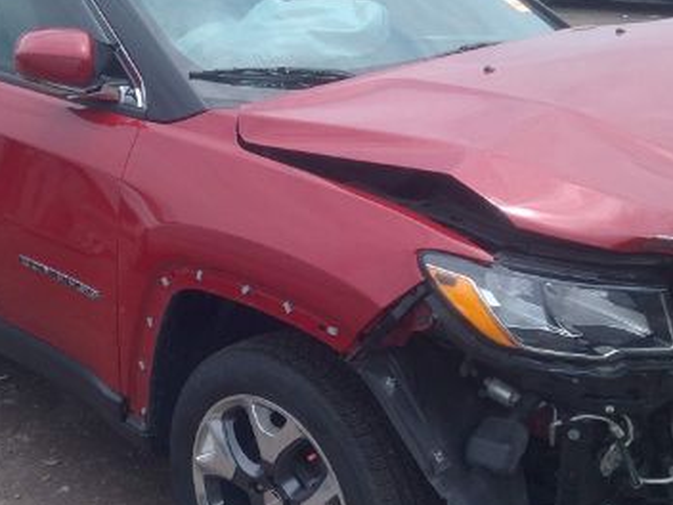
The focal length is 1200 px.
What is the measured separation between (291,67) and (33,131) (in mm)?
777

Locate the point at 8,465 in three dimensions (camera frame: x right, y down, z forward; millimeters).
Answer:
(-1139, 740, 4078)

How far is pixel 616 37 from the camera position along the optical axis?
358 centimetres

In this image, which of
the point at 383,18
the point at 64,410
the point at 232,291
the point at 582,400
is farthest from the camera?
the point at 64,410

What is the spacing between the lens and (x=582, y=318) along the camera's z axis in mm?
2456

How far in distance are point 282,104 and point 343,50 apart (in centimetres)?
53

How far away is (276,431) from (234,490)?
1.09ft

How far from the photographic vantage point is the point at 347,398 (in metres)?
2.75

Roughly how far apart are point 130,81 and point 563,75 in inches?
44.7

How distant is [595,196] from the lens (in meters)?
2.50

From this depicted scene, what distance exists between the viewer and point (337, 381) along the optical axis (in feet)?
9.10

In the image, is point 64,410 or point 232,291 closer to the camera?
point 232,291

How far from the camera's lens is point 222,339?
3.24 meters

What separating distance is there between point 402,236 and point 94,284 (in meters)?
1.12

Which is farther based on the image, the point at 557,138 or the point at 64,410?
the point at 64,410

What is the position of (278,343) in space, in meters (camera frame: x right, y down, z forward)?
(-0.14, 0.22, 2.91)

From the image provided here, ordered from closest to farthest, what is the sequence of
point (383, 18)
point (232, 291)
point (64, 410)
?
point (232, 291) → point (383, 18) → point (64, 410)

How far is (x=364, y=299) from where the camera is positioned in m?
2.57

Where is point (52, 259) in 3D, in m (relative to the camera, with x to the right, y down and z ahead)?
(-0.83, 0.02, 3.45)

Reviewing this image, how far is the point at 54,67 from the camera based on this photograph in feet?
10.2

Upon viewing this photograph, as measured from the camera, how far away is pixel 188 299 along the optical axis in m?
3.13

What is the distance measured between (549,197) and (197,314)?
1.11m

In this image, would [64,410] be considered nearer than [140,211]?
No
